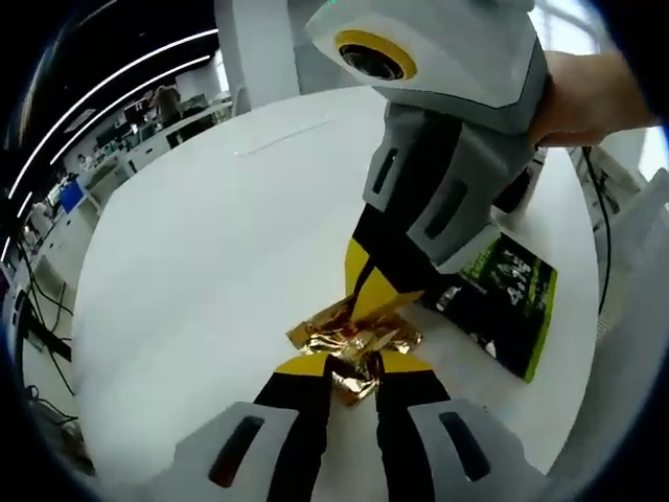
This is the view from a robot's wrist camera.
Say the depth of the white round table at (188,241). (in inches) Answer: 8.6 in
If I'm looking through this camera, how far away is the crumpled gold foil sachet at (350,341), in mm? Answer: 127 mm
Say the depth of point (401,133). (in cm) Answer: 9.9 cm
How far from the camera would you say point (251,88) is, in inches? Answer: 77.2 in
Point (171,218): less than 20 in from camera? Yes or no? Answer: Yes
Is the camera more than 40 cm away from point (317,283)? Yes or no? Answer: No
